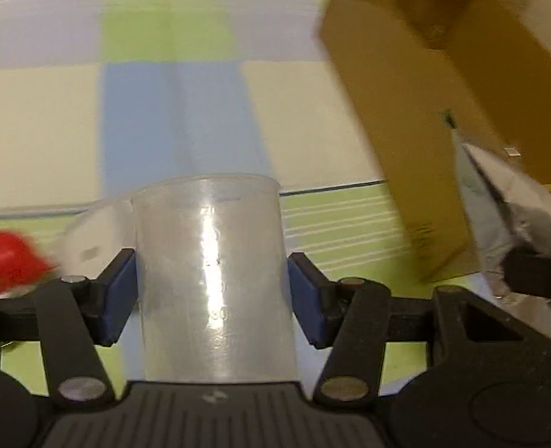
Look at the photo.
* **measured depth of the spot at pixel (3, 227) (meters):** 0.286
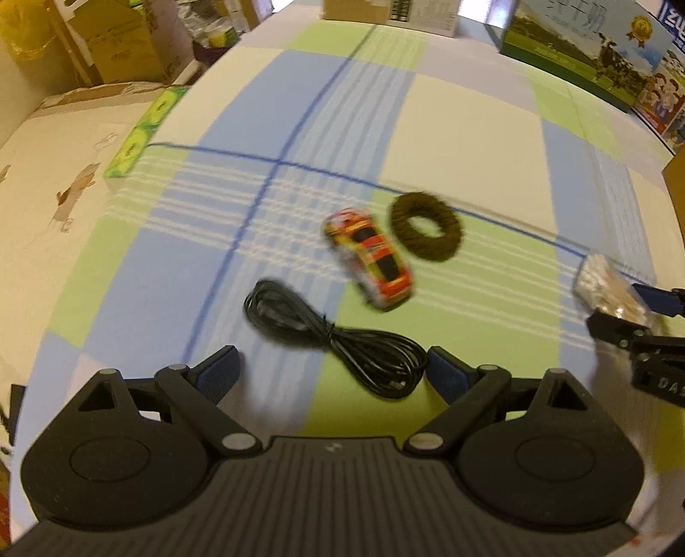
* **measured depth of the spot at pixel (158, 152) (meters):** 0.224
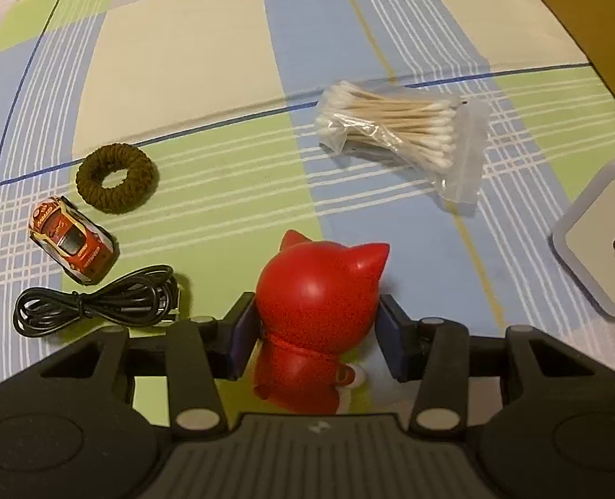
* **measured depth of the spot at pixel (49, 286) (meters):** 0.198
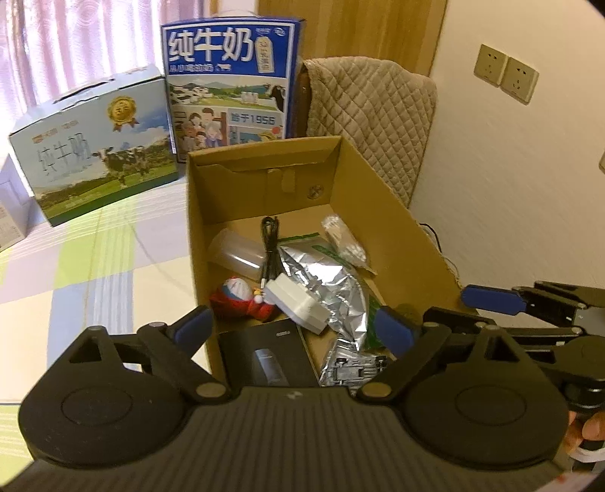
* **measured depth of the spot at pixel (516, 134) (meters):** 0.463
